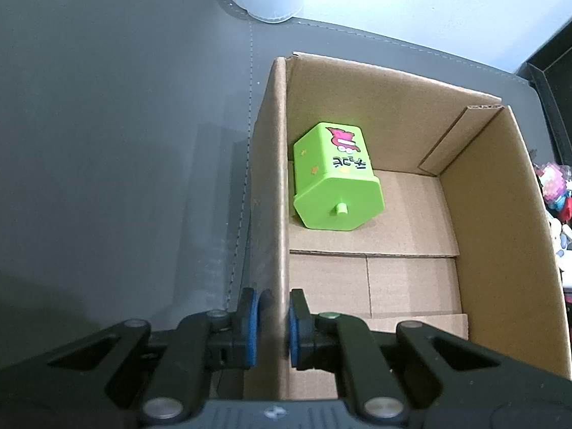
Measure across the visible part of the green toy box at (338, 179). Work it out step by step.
Actual size ~ 6.6 cm
Edges: (338, 123), (338, 230)
Size in pixels = 230 - 123 = 107 px
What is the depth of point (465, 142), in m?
0.240
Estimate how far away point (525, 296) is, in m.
0.187
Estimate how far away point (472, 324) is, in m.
0.231
